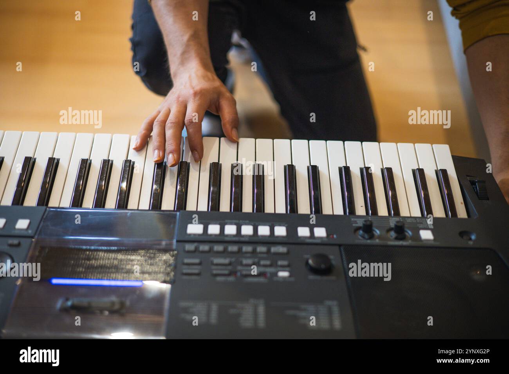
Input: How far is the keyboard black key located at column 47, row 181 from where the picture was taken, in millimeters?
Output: 707 millimeters.
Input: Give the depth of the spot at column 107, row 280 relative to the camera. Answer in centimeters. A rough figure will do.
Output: 62 centimeters or so.
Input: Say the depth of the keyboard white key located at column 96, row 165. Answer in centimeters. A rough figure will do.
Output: Depth: 73 centimeters.
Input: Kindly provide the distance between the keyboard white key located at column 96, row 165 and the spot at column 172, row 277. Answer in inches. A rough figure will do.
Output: Looks like 8 inches.
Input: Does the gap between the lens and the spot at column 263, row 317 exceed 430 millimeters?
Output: Yes
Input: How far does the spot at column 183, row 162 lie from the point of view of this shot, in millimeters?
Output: Estimated at 733 millimeters.
